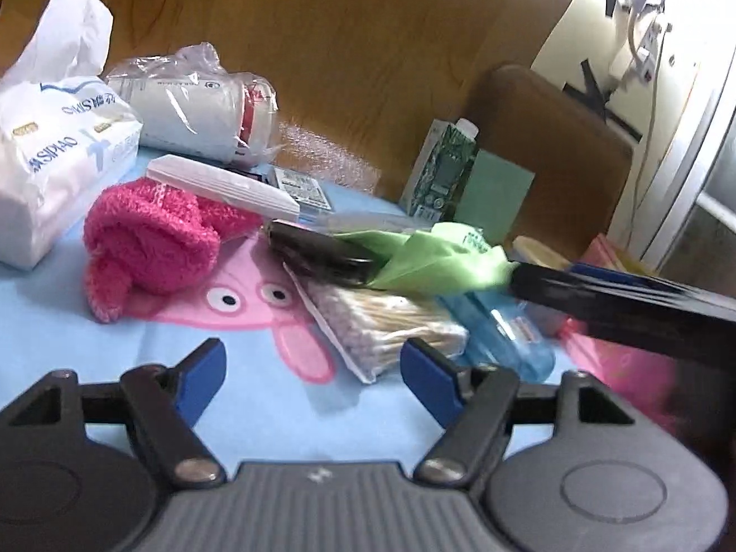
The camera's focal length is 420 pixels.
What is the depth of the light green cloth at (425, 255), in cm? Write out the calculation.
True size ≈ 3.7 cm
Endpoints: (423, 232), (430, 294)
Size in the image = √((430 − 423)² + (294 − 232)²) = 62 px
Depth = focal length × true size ÷ size in the image = 420 × 3.7 ÷ 62 = 25.1 cm
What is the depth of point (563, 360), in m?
0.289
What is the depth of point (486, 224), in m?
0.494
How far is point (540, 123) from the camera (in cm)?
50.2
